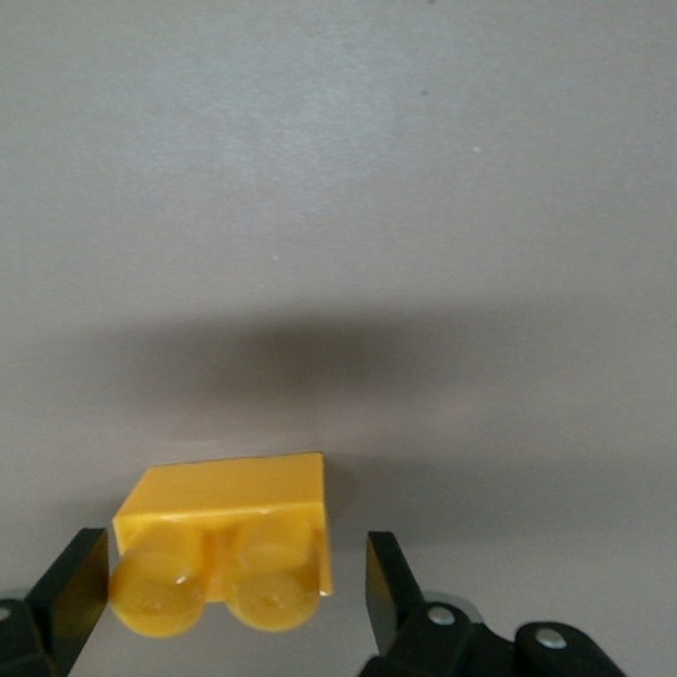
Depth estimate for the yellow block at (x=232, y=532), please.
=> It's 15.9 cm away.
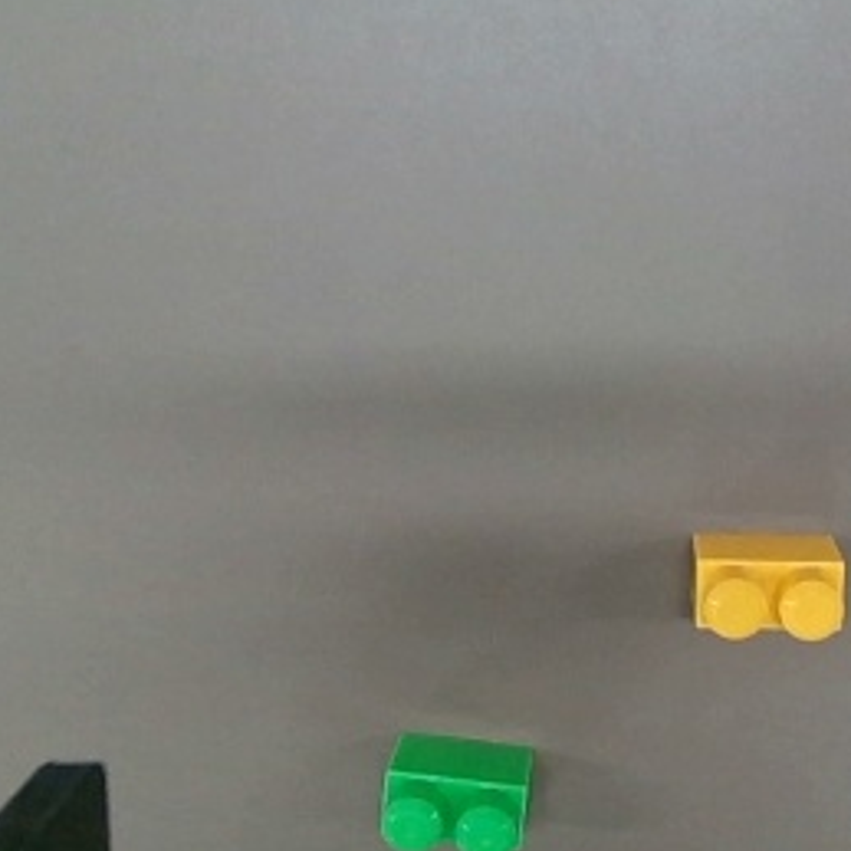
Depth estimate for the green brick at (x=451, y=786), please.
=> It's 55.5 cm away.
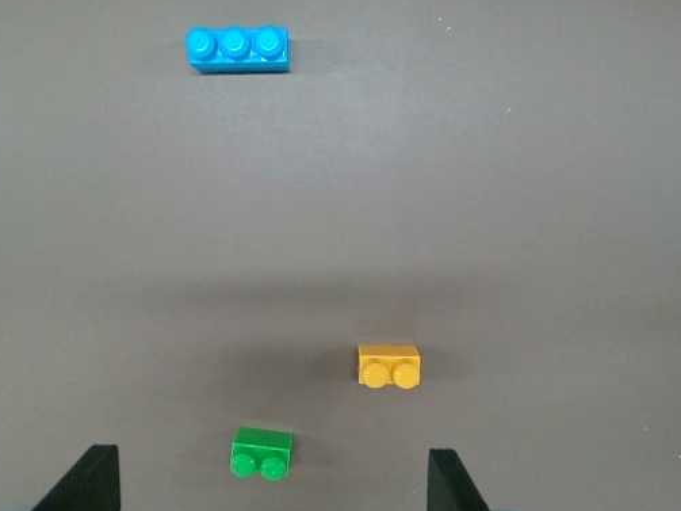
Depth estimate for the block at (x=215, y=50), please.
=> It's 49.1 cm away.
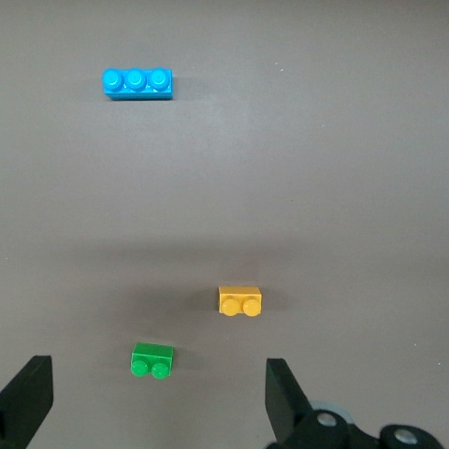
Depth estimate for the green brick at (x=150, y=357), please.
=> It's 56.0 cm away.
